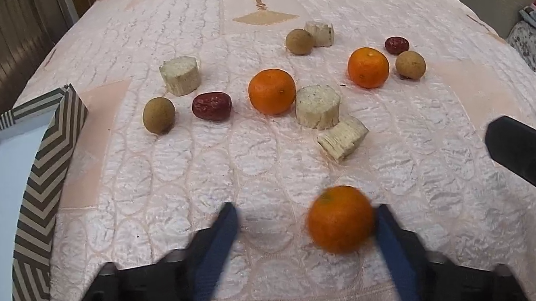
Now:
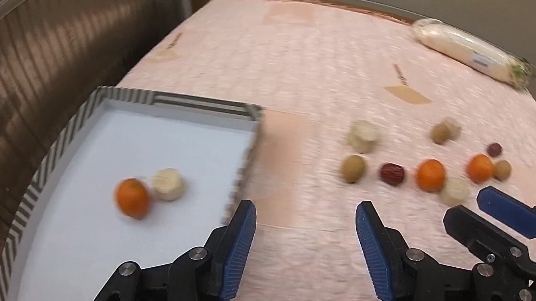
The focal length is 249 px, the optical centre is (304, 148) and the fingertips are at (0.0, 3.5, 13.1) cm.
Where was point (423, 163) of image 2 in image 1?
[252, 78]
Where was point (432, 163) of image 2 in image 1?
[265, 74]
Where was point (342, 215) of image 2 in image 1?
[144, 176]
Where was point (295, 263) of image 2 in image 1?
[98, 249]
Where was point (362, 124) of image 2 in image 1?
[175, 62]
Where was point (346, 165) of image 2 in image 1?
[145, 113]
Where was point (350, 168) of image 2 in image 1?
[149, 116]
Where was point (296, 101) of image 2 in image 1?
[128, 67]
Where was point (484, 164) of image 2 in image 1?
[367, 58]
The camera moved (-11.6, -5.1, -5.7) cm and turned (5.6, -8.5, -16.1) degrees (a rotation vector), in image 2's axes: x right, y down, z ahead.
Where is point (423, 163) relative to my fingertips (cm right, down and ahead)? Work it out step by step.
In image 1: (252, 78)
Lens distortion: too large to triangulate
Estimated depth: about 22.6 cm
Right of the camera: about 11.8 cm
Down from the camera: about 1.5 cm
From the fingertips = (right, down, depth) - fingertips = (11.8, 1.5, 22.6) - (0.0, 3.5, 13.1) = (11.8, -2.0, 9.5) cm
Between the fingers? no
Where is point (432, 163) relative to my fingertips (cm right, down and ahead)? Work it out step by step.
In image 1: (265, 74)
Lens distortion: too large to triangulate
Estimated depth: about 22.2 cm
Right of the camera: about 12.6 cm
Down from the camera: about 1.5 cm
From the fingertips = (right, down, depth) - fingertips = (12.6, 1.5, 22.2) - (0.0, 3.5, 13.1) = (12.6, -2.0, 9.1) cm
Between the fingers? no
